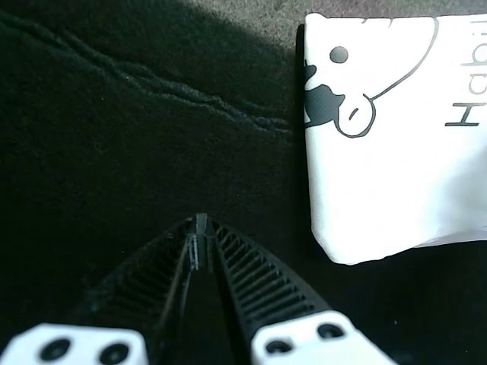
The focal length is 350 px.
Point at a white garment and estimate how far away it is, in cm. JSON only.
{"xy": [396, 87], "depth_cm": 19.8}
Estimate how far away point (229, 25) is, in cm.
19.1
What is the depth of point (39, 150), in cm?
20.6
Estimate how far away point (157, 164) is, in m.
0.210
